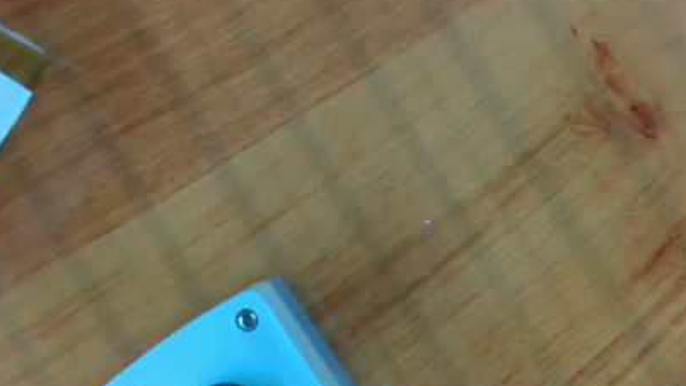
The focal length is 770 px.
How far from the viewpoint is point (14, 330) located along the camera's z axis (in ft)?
1.163

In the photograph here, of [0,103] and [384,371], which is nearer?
[0,103]

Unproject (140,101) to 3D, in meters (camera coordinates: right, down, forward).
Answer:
(-0.093, -0.042, 0.356)

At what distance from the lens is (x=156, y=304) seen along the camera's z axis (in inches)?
13.86

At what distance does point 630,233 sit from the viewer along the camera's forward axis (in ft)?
1.129

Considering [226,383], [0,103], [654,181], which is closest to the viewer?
[226,383]

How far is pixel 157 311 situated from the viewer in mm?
352

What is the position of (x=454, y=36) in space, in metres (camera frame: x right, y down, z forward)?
(0.051, -0.071, 0.351)

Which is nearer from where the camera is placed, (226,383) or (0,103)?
(226,383)

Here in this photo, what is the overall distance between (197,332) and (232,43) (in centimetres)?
14.2

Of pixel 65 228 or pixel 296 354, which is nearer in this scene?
pixel 296 354

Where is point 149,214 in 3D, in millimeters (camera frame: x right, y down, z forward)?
(-89, 10, 354)

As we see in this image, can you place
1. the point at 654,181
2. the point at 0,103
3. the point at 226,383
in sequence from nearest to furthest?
the point at 226,383, the point at 0,103, the point at 654,181

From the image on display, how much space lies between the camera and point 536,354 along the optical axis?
0.344 m

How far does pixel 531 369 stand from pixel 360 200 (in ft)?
0.353

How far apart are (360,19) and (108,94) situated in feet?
0.398

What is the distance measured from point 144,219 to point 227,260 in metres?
0.043

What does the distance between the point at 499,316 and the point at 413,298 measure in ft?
0.128

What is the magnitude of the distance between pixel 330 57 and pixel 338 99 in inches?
0.78

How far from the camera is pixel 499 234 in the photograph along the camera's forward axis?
347mm

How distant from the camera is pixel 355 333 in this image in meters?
0.348

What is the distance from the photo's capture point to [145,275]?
353 mm

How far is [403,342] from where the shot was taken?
1.137 feet
